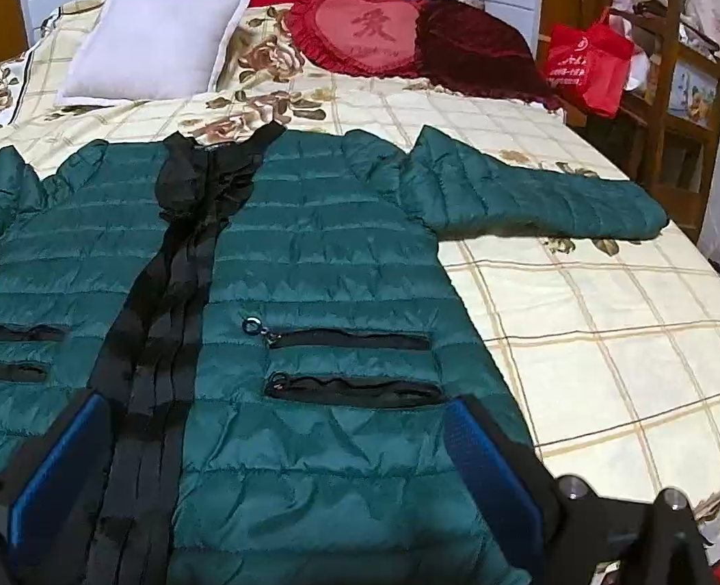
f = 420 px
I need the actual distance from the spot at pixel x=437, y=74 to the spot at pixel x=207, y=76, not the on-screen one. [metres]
About 0.621 m.
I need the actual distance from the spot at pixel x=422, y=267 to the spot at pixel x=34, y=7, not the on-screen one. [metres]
About 1.503 m.
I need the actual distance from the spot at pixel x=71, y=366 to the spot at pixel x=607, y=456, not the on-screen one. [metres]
About 0.387 m.
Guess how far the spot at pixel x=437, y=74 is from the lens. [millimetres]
About 1046 mm.
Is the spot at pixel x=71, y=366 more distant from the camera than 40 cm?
No.
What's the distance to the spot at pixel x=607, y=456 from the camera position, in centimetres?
About 25.5 cm.
